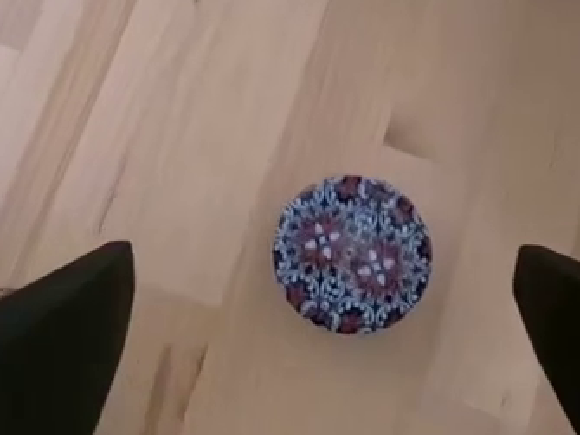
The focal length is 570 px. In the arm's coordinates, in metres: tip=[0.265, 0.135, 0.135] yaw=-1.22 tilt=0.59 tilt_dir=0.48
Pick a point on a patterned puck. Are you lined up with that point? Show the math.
Patterned puck: at (350, 255)
Where the gripper would land: (331, 286)
Gap right in the picture: about 0.007 m
Gap up in the picture: about 0.011 m
Picture right, in the arm's axes = (cos(yaw), sin(yaw)) = (cos(-1.22), sin(-1.22)) = (0.344, -0.939)
Picture up, in the arm's axes = (-sin(yaw), cos(yaw)) = (0.939, 0.344)
Move = gap right * picture right + gap up * picture up = 0.007 * (0.344, -0.939) + 0.011 * (0.939, 0.344) = (0.013, -0.003) m
New position = tip + move = (0.265, 0.135) + (0.013, -0.003) = (0.278, 0.132) m
Length of the move = sqrt(0.013^2 + (-0.003)^2) = 0.013 m
Lined up (within 0.02 m)? 0.013 < 0.02, so yes
